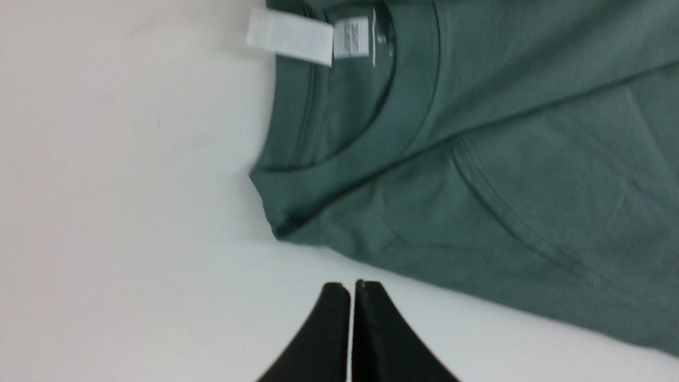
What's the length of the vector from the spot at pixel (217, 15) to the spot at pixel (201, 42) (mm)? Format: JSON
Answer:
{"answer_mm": 18}
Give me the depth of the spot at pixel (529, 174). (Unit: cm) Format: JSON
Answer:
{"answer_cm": 26.0}
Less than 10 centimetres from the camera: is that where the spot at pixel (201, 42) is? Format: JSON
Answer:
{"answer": false}
